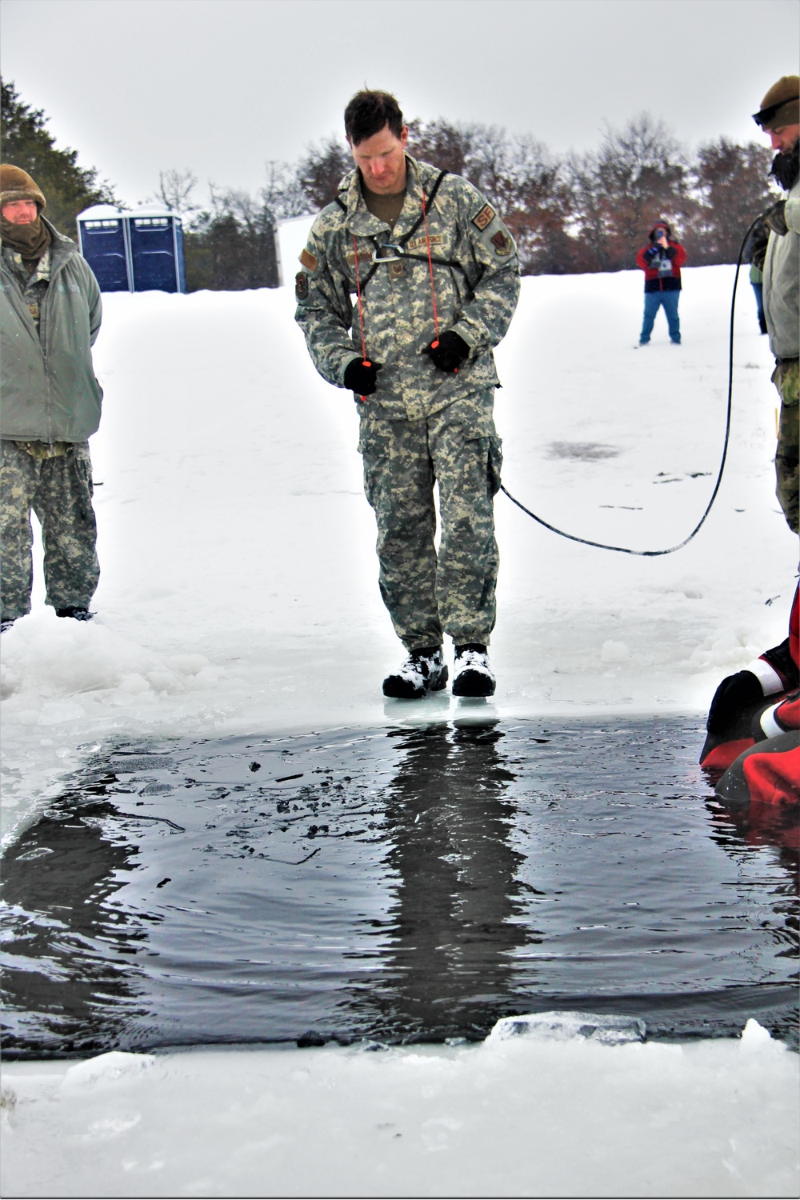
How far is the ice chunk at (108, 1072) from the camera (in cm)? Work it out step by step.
Edges: (60, 1086), (155, 1057)
Physical size: about 12.1 cm
Apparent size = sqrt((155 - 60)^2 + (1086 - 1057)^2) = 99 px
Focal length: about 1220 px
Distance from the camera = focal length * physical size / apparent size = 1220 * 12.1 / 99 = 149.1 cm
